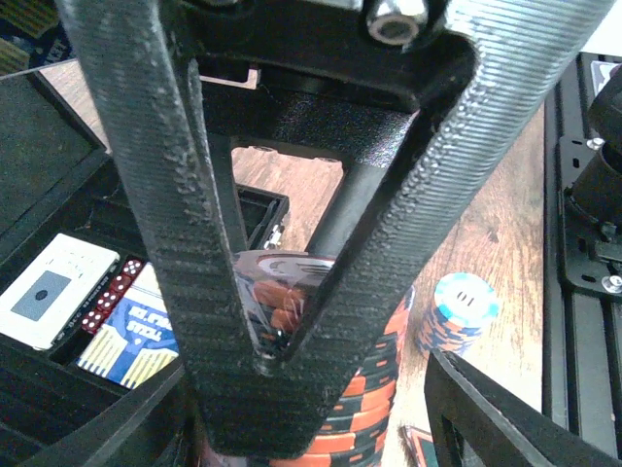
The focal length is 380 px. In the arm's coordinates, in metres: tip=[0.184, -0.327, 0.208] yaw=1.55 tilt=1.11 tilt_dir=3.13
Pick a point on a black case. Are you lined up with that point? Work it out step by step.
Black case: pixel (61, 184)
Spot straight below the gripper: (317, 375)
Error right in the picture ≈ -0.244 m
Error up in the picture ≈ 0.229 m
Picture right, in the arm's axes = (cos(yaw), sin(yaw)) = (cos(1.55), sin(1.55)) = (0.021, 1.000)
Picture up, in the arm's axes = (-sin(yaw), cos(yaw)) = (-1.000, 0.021)
Move = error right × picture right + error up × picture up = -0.244 × (0.021, 1.000) + 0.229 × (-1.000, 0.021) = (-0.234, -0.239) m
New position = tip + move = (0.184, -0.327) + (-0.234, -0.239) = (-0.050, -0.566) m
Distance to move = √((-0.234)² + (-0.239)²) = 0.334 m
Lined up (within 0.02 m)? 0.334 ≥ 0.02, so no
